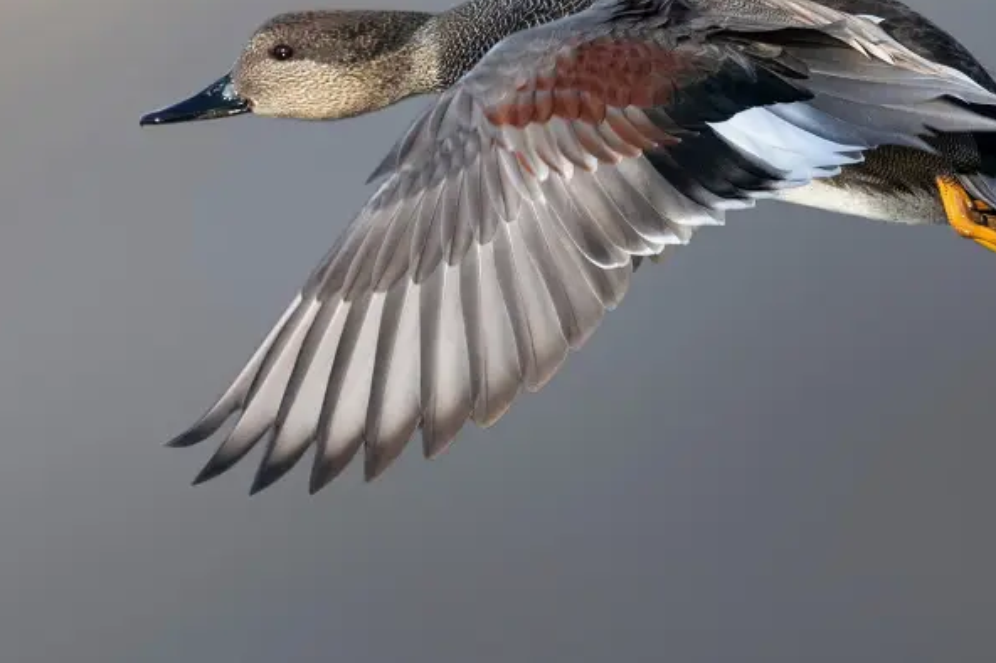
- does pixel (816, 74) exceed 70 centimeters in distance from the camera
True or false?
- true
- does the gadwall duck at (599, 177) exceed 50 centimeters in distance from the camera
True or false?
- true
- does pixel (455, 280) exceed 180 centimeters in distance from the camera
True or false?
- false
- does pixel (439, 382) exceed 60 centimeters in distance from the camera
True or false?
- true
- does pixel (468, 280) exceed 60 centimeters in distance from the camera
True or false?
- true
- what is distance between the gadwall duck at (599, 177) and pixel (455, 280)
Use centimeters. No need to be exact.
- 8 centimeters
